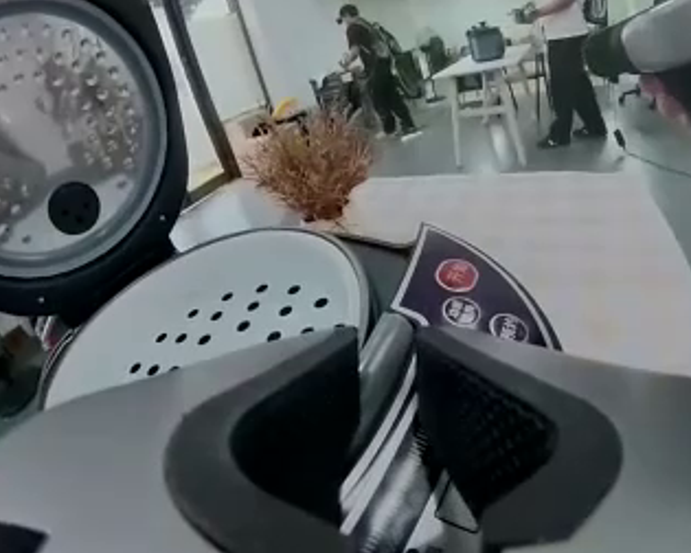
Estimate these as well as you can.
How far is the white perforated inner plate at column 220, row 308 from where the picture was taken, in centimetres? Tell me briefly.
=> Depth: 25.8 centimeters.
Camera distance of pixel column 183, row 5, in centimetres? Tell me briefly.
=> About 275.0 centimeters.
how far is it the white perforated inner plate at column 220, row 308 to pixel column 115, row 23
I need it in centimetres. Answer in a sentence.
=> I get 26.5 centimeters.
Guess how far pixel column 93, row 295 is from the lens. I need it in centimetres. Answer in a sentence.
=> That's 28.9 centimeters.
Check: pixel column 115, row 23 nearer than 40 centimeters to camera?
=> Yes.
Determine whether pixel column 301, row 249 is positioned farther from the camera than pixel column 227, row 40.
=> No.
